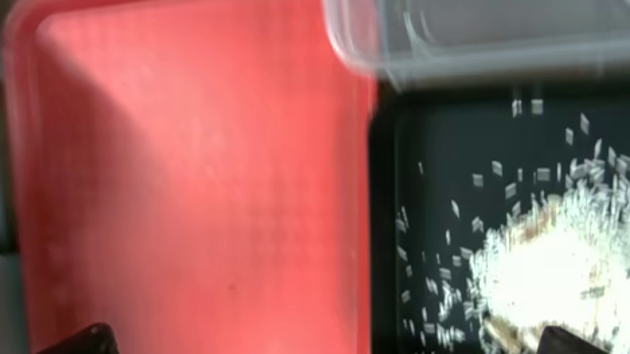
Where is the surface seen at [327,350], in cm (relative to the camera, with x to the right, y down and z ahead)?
(0.9, 12.1, 29.9)

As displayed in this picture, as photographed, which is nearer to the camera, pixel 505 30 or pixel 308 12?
pixel 505 30

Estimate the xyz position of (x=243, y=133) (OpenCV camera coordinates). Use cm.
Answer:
(-4.9, -3.0, 30.4)

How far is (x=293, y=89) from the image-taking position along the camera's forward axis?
11.41 inches

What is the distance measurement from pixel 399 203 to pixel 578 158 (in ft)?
0.340

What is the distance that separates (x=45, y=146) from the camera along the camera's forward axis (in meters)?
0.363

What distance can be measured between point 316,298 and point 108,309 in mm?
182

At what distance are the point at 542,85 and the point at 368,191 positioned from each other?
0.364 feet

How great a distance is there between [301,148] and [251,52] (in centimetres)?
7.3

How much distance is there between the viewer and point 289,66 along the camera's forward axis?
0.949 ft

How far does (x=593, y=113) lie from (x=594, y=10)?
0.055 meters

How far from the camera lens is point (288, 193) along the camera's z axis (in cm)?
29.8

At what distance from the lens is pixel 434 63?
16.4 cm

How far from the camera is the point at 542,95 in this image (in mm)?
240

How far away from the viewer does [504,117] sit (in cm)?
25.0

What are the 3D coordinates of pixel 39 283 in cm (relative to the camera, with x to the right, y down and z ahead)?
(-23.4, 9.1, 37.2)

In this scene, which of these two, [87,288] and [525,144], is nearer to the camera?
[525,144]

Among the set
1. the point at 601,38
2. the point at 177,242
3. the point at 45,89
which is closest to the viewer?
the point at 601,38

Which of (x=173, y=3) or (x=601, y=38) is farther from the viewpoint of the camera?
(x=173, y=3)

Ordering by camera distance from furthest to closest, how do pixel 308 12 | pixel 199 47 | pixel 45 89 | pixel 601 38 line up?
pixel 45 89 > pixel 199 47 > pixel 308 12 > pixel 601 38

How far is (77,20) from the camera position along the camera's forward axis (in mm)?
340

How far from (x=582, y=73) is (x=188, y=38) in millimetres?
248

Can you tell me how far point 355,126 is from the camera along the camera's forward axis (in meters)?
0.279
